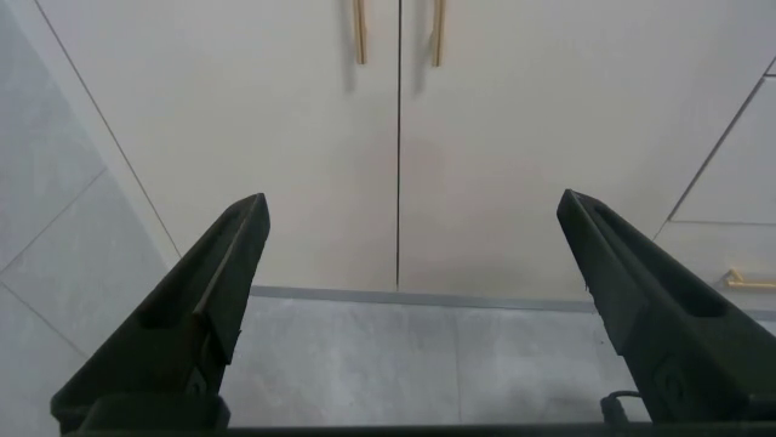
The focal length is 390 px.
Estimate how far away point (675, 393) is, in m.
0.076
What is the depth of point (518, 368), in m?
0.727
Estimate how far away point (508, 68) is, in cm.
43.3
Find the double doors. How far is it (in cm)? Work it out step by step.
Position in the image: (509, 145)
Edges: (123, 149), (711, 149)
Apparent size = 711 - 123 = 588 px
Real size ≈ 78.7 cm
Depth = focal length · real size / apparent size = 390 · 78.7 / 588 = 52.2 cm
